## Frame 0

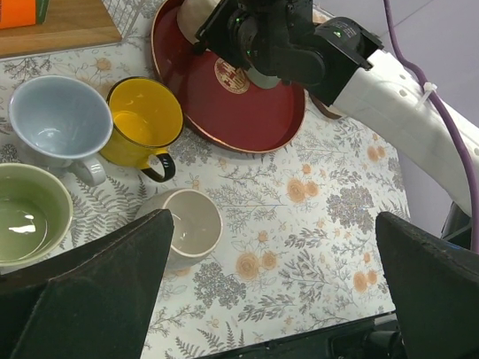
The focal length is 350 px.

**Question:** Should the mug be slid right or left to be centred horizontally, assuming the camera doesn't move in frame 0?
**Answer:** right

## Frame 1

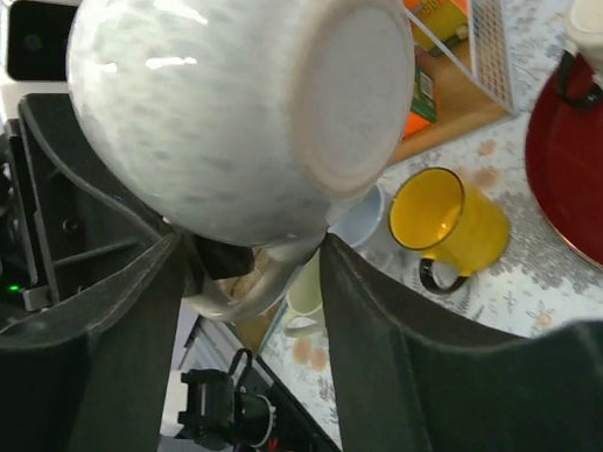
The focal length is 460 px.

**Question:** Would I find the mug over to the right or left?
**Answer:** right

